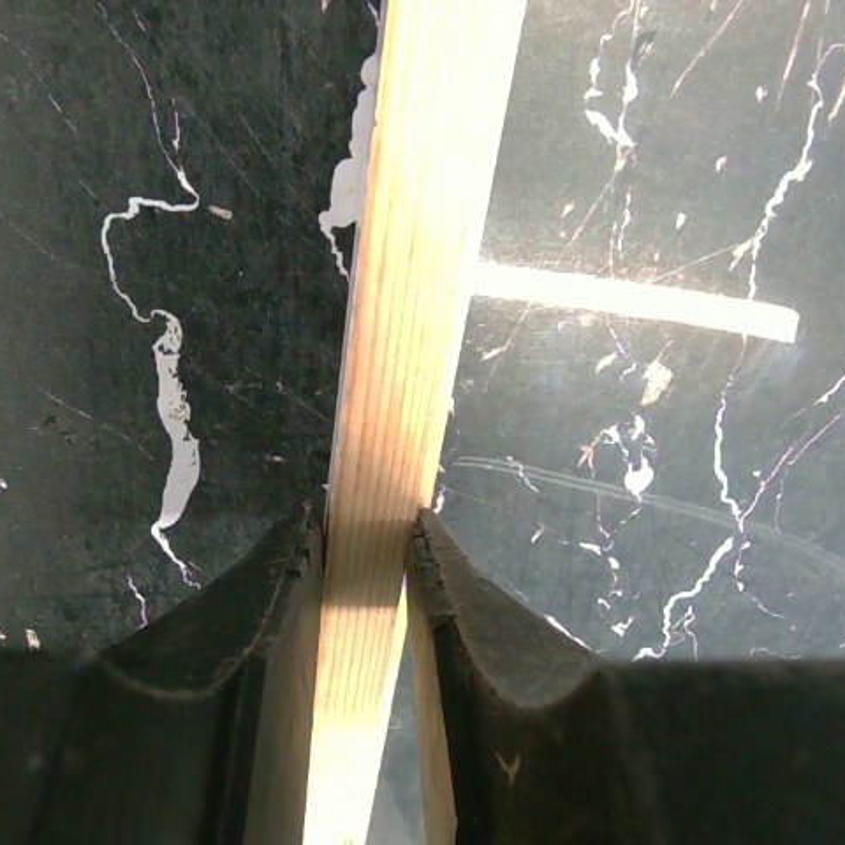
distance from camera to the wood strip located at 448,44 - 10.2 cm
the wood strip located at 448,44 L/R - Right
